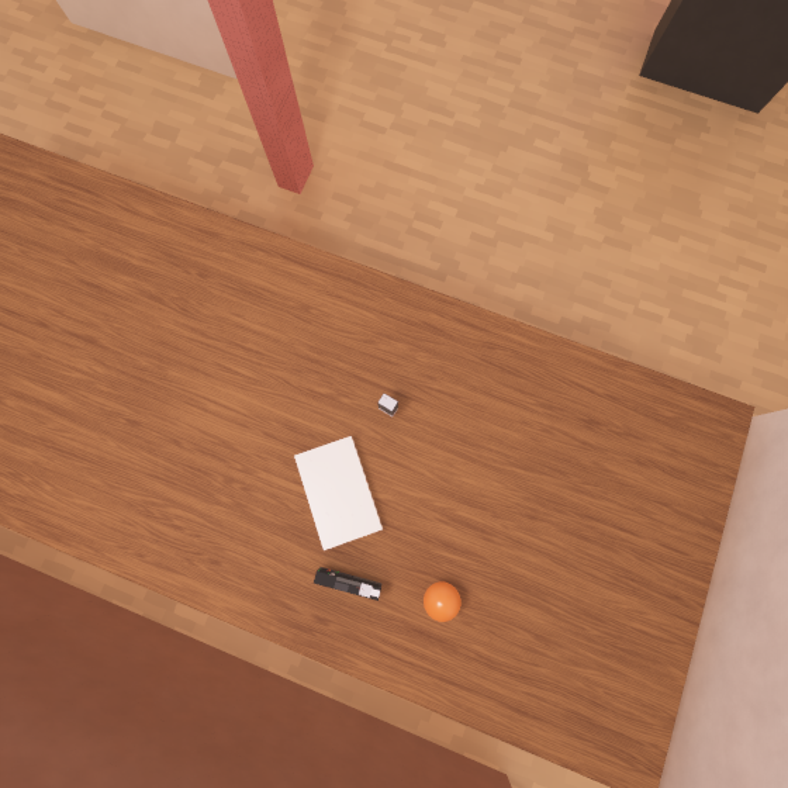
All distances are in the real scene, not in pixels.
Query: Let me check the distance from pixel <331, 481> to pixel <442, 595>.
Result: 28.7 centimeters
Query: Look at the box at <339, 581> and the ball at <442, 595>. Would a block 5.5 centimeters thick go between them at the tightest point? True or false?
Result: True
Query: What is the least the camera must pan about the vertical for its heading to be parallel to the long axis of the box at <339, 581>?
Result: 75 deg
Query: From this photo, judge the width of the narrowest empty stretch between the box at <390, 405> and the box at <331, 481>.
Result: 7.8 centimeters
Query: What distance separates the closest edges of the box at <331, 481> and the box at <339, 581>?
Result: 3.2 centimeters
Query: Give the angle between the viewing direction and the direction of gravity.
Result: 12 deg
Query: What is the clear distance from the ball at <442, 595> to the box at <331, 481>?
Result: 13.2 centimeters
